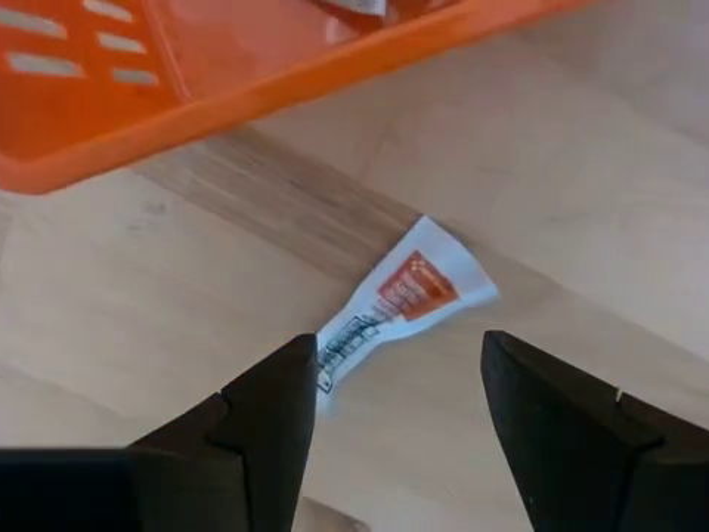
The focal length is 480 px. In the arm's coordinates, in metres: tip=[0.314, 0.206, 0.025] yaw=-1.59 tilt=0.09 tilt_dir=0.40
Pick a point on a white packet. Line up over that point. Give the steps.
White packet: at (427, 281)
Spot straight below the gripper: (394, 320)
Gap right in the picture: about 0.009 m
Gap up in the picture: about 0.010 m
Picture right, in the arm's axes = (cos(yaw), sin(yaw)) = (cos(-1.59), sin(-1.59)) = (-0.019, -1.000)
Picture up, in the arm's axes = (-sin(yaw), cos(yaw)) = (1.000, -0.019)
Move = gap right * picture right + gap up * picture up = 0.009 * (-0.019, -1.000) + 0.010 * (1.000, -0.019) = (0.010, -0.009) m
Target = tip + move = (0.314, 0.206) + (0.010, -0.009) = (0.324, 0.197) m
Distance to move = sqrt(0.010^2 + (-0.009)^2) = 0.013 m
Lined up already (within 0.02 m)? 0.013 < 0.02, so yes
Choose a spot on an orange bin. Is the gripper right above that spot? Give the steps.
Orange bin: at (76, 83)
Spot straight below the gripper: (394, 320)
Gap right in the picture: about -0.059 m
Gap up in the picture: about 0.056 m
Picture right, in the arm's axes = (cos(yaw), sin(yaw)) = (cos(-1.59), sin(-1.59)) = (-0.019, -1.000)
Picture up, in the arm's axes = (-sin(yaw), cos(yaw)) = (1.000, -0.019)
Move = gap right * picture right + gap up * picture up = -0.059 * (-0.019, -1.000) + 0.056 * (1.000, -0.019) = (0.057, 0.058) m
Target = tip + move = (0.314, 0.206) + (0.057, 0.058) = (0.371, 0.264) m
Distance to move = sqrt(0.057^2 + 0.058^2) = 0.081 m
Lined up (within 0.02 m)? 0.081 >= 0.02, so no
